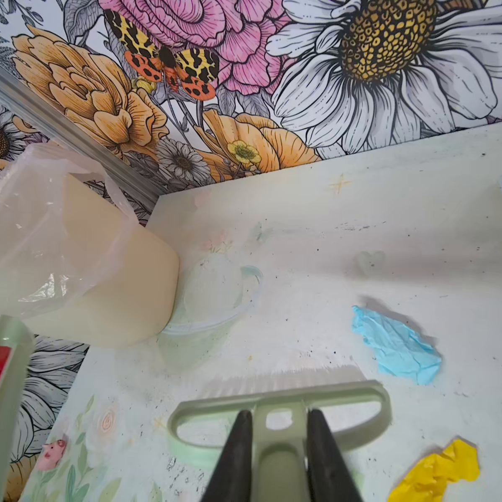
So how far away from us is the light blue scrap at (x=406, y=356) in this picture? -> around 266 millimeters
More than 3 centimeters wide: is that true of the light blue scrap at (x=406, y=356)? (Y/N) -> Y
